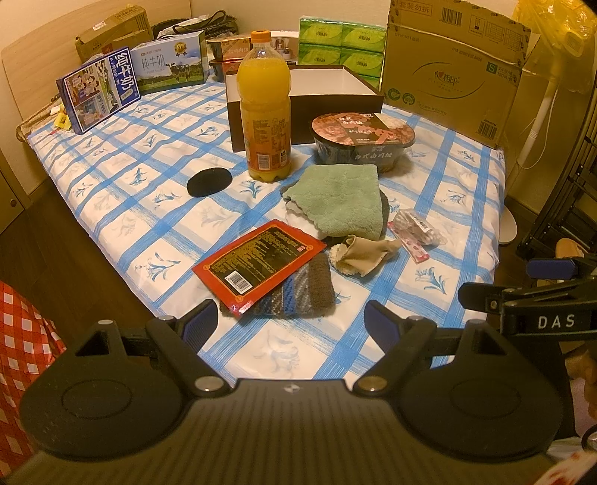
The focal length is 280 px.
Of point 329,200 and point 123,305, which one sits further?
point 123,305

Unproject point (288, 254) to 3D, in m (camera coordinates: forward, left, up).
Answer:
(0.383, 0.003, -0.025)

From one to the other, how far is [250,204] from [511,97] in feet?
2.426

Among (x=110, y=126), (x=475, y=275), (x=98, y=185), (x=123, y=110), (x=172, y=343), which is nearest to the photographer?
(x=172, y=343)

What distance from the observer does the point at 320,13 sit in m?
1.102

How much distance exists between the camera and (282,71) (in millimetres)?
381

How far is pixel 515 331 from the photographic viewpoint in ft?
0.342

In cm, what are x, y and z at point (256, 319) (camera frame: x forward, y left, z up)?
(34.2, 4.4, -10.6)

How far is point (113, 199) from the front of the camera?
48.3 cm

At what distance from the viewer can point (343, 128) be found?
48.4cm

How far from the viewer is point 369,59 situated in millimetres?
699

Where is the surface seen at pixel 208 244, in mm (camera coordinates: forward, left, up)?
(418, 127, -12)

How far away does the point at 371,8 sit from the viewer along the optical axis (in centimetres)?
95.3

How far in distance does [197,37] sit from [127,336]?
1037mm

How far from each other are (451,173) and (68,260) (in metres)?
1.460

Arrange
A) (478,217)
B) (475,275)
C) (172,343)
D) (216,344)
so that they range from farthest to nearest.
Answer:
(478,217), (475,275), (216,344), (172,343)

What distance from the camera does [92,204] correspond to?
475 mm

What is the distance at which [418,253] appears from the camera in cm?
40.7

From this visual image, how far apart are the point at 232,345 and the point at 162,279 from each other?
147mm

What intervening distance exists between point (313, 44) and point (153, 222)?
697 millimetres

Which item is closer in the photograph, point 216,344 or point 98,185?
point 216,344

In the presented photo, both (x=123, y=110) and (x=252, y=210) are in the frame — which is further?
(x=123, y=110)

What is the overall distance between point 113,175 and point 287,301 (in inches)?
19.82
